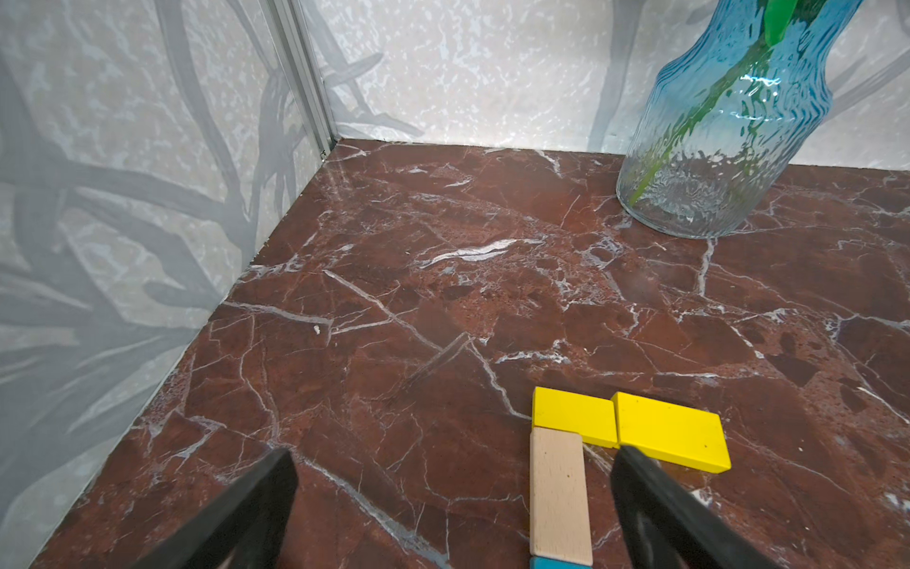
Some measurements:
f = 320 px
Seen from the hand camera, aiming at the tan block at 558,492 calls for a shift down.
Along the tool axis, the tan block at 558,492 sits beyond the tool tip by five centimetres.
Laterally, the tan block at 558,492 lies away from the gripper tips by six centimetres right.
